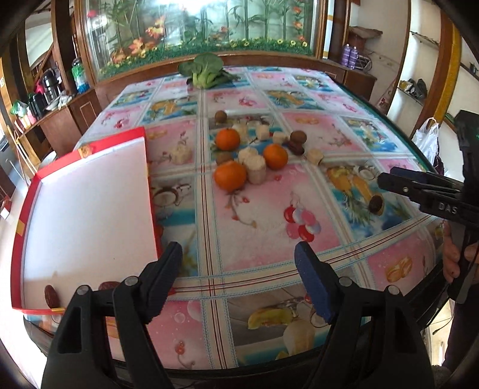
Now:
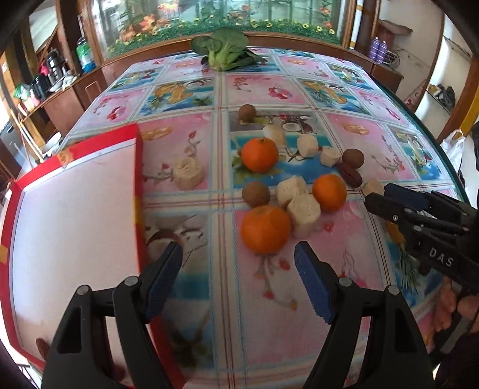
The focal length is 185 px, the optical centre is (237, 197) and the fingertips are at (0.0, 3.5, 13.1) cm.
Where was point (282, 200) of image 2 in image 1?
[241, 160]
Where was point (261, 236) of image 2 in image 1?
[225, 176]
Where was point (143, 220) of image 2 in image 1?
[150, 183]
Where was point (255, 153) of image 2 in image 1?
[223, 137]
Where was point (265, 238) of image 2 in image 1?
[229, 178]
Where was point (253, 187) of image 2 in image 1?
[222, 157]
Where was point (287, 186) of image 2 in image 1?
[243, 152]
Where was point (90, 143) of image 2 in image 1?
[106, 141]
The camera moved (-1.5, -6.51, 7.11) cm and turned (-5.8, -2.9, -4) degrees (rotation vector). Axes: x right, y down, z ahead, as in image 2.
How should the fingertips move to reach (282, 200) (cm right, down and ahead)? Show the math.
Match in image 1: (241, 160)
Lens distortion: small
With the camera's turn undone = (241, 160) rotated by (5.8, 2.9, 4) degrees = (254, 141)
Shift in y = 141 − 200 = -59 px
Pixels from centre = 141 − 197 = -56 px
Depth = (focal length × move down − pixels from centre × move ahead) / shift = (185 × (-6.51) − (-56) × 7.11) / (-59) = (-1204.35 − (-398.16)) / (-59) = -806.19 / (-59) = 13.7 cm
Right of the camera = (x − centre x) × depth / focal length = (282 − 237) × 13.7 / 185 = 3.3 cm
Down from the camera = (y − centre y) × depth / focal length = (200 − 197) × 13.7 / 185 = 0.2 cm
From the fingertips = (right, down, depth) − fingertips = (3.3, 0.2, 13.7) − (0.0, 3.5, 13.1) = (3.3, -3.3, 0.6) cm
Between the fingers? no
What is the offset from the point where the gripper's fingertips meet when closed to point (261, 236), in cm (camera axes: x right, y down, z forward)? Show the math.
Match in image 1: (225, 176)
Lens distortion: small
With the camera's turn undone = (225, 176) rotated by (5.8, 2.9, 4) degrees = (236, 156)
Shift in y = 156 − 236 = -80 px
Pixels from centre = 156 − 197 = -41 px
Depth = (focal length × move down − pixels from centre × move ahead) / shift = (185 × (-6.51) − (-41) × 7.11) / (-80) = (-1204.35 − (-291.51)) / (-80) = -912.84 / (-80) = 11.4 cm
Right of the camera = (x − centre x) × depth / focal length = (261 − 237) × 11.4 / 185 = 1.5 cm
Down from the camera = (y − centre y) × depth / focal length = (236 − 197) × 11.4 / 185 = 2.4 cm
From the fingertips = (right, down, depth) − fingertips = (1.5, 2.4, 11.4) − (0.0, 3.5, 13.1) = (1.5, -1.1, -1.7) cm
Between the fingers? maybe
